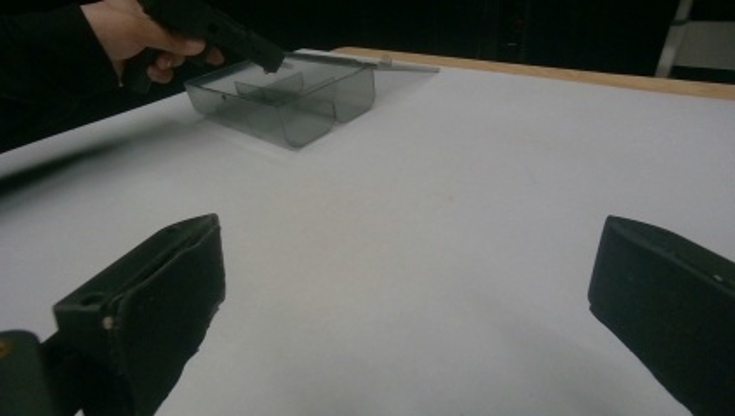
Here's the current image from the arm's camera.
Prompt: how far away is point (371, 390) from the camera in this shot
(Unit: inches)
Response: The camera is 6.1 in from point (371, 390).

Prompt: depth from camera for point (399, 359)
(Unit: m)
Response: I'd estimate 0.165 m.

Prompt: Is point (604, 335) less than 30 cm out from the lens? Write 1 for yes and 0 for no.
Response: 1

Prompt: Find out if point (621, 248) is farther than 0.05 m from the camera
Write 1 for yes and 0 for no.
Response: 1

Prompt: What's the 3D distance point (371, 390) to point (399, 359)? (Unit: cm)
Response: Roughly 1.8 cm.

